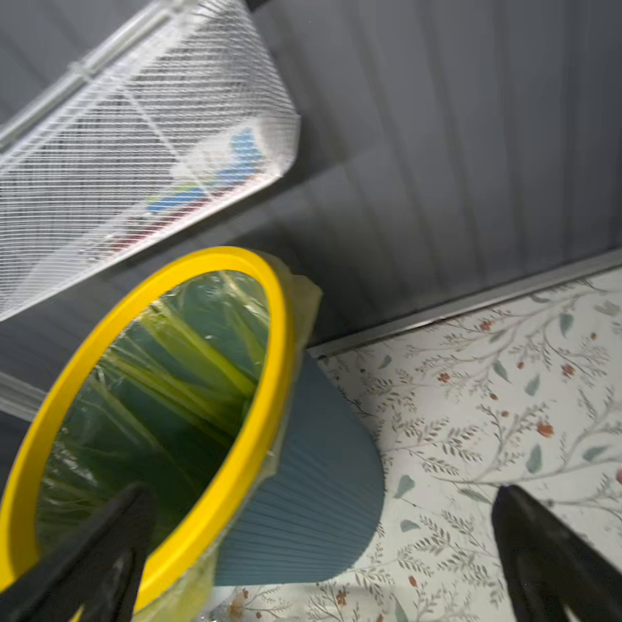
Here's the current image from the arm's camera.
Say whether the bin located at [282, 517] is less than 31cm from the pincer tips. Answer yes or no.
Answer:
yes
